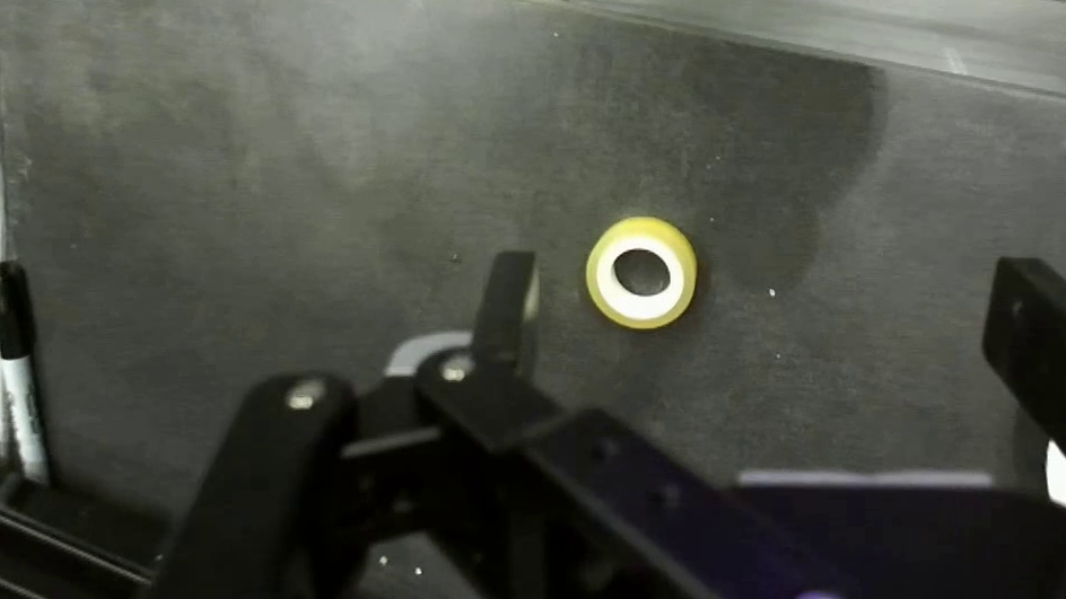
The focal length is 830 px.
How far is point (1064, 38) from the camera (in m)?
1.074
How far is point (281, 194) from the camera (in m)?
0.381
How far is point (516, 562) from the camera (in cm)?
9.7
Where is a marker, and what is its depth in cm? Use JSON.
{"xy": [7, 273], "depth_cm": 40.5}
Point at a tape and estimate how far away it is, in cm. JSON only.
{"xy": [635, 309], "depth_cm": 35.3}
